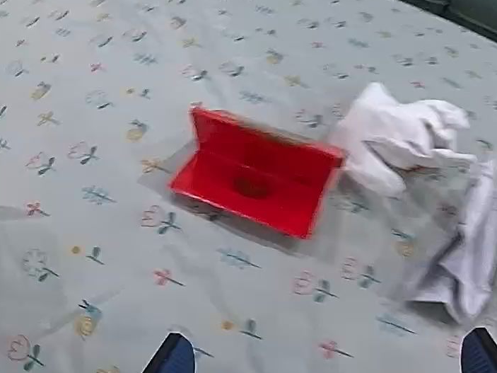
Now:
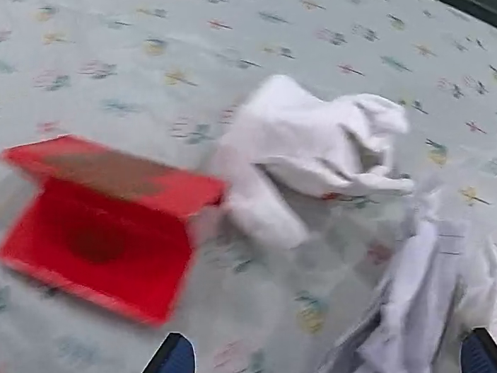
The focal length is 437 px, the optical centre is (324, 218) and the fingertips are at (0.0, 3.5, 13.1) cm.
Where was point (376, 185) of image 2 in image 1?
[451, 156]
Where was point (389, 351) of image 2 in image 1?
[463, 264]
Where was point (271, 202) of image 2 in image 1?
[378, 166]
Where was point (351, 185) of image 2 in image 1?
[431, 157]
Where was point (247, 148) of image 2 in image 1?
[359, 129]
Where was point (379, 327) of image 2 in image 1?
[457, 244]
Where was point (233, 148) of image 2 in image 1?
[348, 128]
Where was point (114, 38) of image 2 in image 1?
[238, 47]
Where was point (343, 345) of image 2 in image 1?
[430, 260]
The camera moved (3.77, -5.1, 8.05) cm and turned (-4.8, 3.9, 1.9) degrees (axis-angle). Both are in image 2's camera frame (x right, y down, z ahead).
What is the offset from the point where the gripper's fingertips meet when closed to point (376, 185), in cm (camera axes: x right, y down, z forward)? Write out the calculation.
In image 1: (451, 156)
Lens distortion: small
Corrected for the turn = (451, 156) rotated by (4.8, -3.9, -1.9) degrees = (418, 116)
Disparity in y = 116 - 185 = -69 px
Pixels from centre = 116 - 218 = -102 px
Depth = (focal length · move down - pixels from centre · move ahead) / disparity = (437 · (-5.1) - (-102) · 8.05) / (-69) = (-2228.7 - (-821.1)) / (-69) = -1407.6 / (-69) = 20.4 cm
Right of the camera = (x - centre x) · depth / focal length = (376 - 324) · 20.4 / 437 = 2.4 cm
Down from the camera = (y - centre y) · depth / focal length = (185 - 218) · 20.4 / 437 = -1.5 cm
Offset = (right, down, depth) - fingertips = (2.4, -1.5, 20.4) - (0.0, 3.5, 13.1) = (2.4, -5.0, 7.3) cm
Would the fingertips close on that exact spot? no
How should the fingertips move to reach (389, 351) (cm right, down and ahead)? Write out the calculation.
In image 1: (463, 264)
Lens distortion: small
Corrected for the turn = (463, 264) rotated by (4.8, -3.9, -1.9) degrees = (431, 223)
Disparity in y = 223 - 351 = -128 px
Pixels from centre = 223 - 218 = 5 px
Depth = (focal length · move down - pixels from centre · move ahead) / disparity = (437 · (-5.1) - 5 · 8.05) / (-128) = (-2228.7 - 40.25) / (-128) = -2268.95 / (-128) = 17.7 cm
Right of the camera ≈ 2.7 cm
Down from the camera ≈ 5.6 cm
Offset = (right, down, depth) - fingertips = (2.7, 5.6, 17.7) - (0.0, 3.5, 13.1) = (2.7, 2.1, 4.6) cm
Would the fingertips close on that exact spot? no
